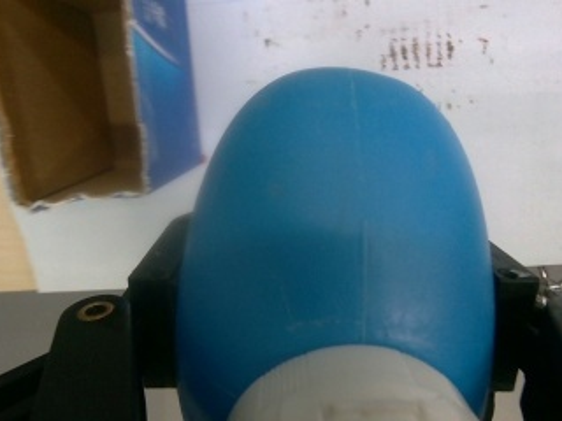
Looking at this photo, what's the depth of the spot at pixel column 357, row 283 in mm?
62 millimeters.

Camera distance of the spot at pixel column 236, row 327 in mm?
64 millimeters.

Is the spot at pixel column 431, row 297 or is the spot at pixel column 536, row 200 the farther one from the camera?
The spot at pixel column 536, row 200.

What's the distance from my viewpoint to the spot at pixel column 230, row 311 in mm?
66 millimeters.

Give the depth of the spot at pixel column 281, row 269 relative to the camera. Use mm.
65 millimeters.

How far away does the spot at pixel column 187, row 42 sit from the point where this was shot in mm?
363 millimeters.

